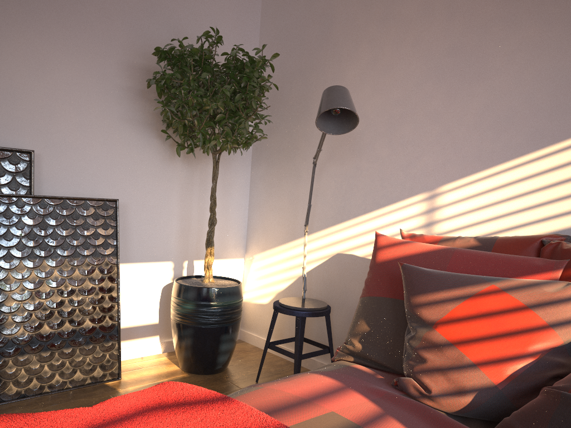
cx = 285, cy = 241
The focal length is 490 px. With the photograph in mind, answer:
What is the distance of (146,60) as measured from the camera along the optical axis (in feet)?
9.80

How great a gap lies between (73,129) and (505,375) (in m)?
2.46

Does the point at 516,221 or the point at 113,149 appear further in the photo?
the point at 113,149

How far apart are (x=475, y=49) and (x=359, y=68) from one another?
71 cm

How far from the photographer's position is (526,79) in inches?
85.8

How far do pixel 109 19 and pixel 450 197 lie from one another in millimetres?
2131

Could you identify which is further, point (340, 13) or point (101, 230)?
point (340, 13)

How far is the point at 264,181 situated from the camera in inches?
138

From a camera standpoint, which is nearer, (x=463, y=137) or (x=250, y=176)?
(x=463, y=137)

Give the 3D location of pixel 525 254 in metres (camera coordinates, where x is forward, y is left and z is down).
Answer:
(1.96, -0.95, 0.05)

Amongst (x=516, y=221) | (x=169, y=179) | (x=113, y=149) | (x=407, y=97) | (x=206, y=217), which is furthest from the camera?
(x=206, y=217)

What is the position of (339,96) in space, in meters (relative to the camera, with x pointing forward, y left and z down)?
(2.16, -0.24, -0.63)

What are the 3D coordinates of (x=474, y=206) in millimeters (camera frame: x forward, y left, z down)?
(2364, -906, -166)

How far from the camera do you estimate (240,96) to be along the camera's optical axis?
2.75 m

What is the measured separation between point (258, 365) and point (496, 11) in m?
2.36

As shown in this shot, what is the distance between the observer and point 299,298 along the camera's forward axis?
295 centimetres

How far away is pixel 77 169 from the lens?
9.15 ft

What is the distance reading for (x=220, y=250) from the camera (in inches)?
139

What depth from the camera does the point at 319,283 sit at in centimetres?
312

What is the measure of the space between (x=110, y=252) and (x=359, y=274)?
1.43 meters

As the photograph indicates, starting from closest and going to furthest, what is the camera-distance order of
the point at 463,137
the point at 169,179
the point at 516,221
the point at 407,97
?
the point at 516,221, the point at 463,137, the point at 407,97, the point at 169,179

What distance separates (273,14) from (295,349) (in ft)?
7.49

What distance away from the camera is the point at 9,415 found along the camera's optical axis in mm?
1069
